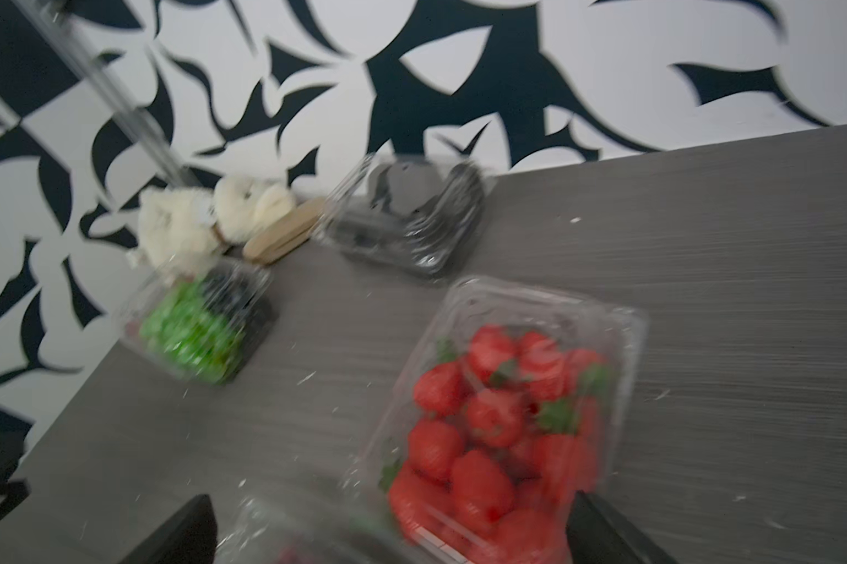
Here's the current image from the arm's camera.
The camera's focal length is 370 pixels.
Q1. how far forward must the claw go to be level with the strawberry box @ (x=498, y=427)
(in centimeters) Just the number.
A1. 12.8

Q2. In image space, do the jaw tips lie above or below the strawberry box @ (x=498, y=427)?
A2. below

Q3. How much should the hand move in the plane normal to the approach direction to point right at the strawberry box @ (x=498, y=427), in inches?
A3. 2.6 to the right, then 3.9 down

